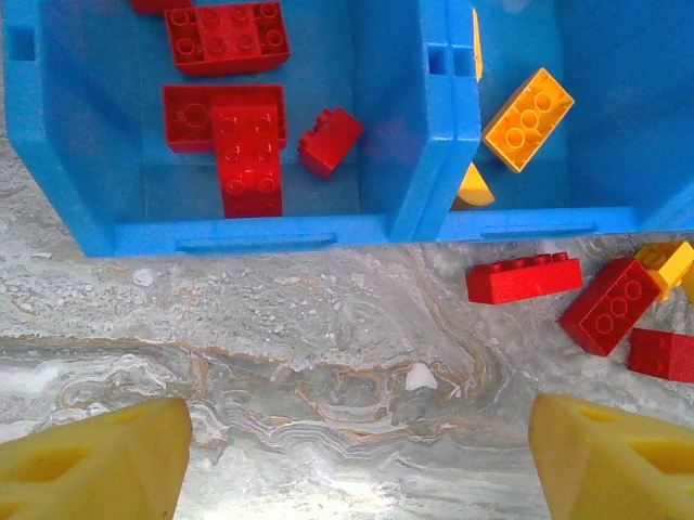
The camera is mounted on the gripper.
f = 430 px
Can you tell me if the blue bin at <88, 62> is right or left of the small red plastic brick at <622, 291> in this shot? left
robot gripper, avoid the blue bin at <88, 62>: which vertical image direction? down
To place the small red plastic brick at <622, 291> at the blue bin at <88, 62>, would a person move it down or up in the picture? up
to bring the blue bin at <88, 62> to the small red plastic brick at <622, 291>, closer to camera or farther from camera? farther
